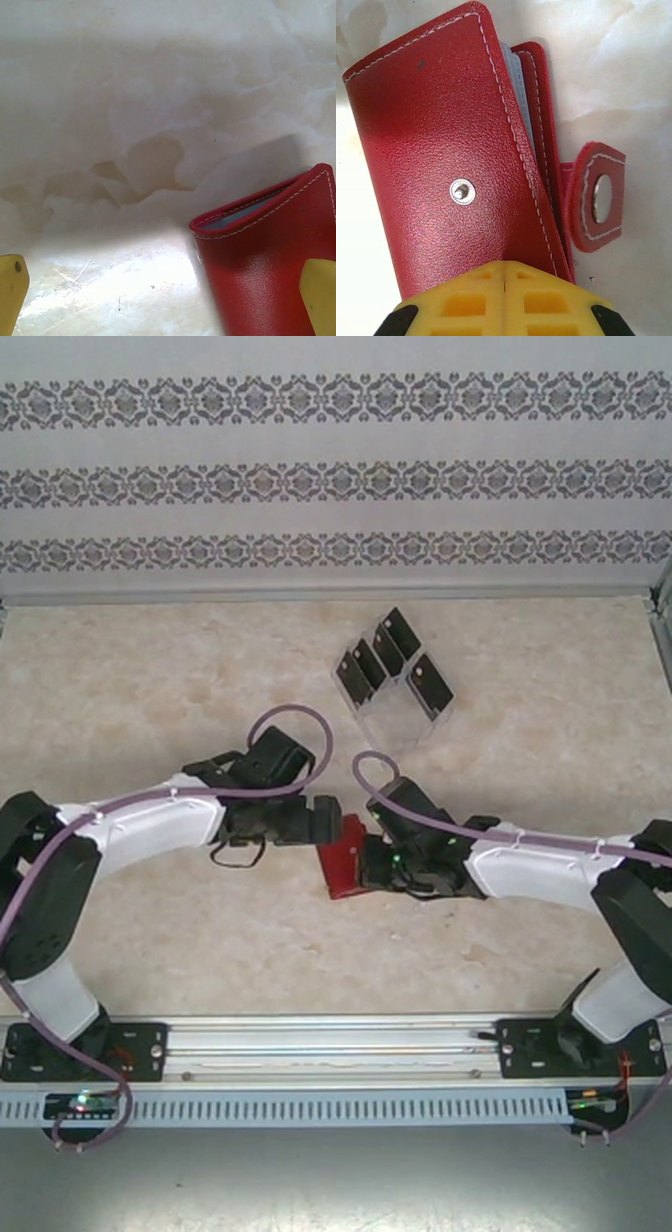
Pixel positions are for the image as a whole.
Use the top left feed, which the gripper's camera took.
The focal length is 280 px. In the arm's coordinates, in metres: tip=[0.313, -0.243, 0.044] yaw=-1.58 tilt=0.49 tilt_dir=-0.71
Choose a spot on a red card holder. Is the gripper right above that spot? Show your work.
Red card holder: pixel (270, 259)
Where the gripper would land: (142, 241)
Error right in the image: about 0.049 m
Error up in the image: about -0.005 m
Image right, in the arm's axes = (cos(yaw), sin(yaw)) = (cos(-1.58), sin(-1.58)) = (-0.009, -1.000)
Image up, in the arm's axes = (-sin(yaw), cos(yaw)) = (1.000, -0.009)
Move = error right * image right + error up * image up = 0.049 * (-0.009, -1.000) + (-0.005) * (1.000, -0.009) = (-0.005, -0.049) m
New position = tip + move = (0.313, -0.243) + (-0.005, -0.049) = (0.308, -0.292) m
Distance to move = sqrt((-0.005)^2 + (-0.049)^2) = 0.049 m
Lined up (within 0.02 m)? 0.049 >= 0.02, so no
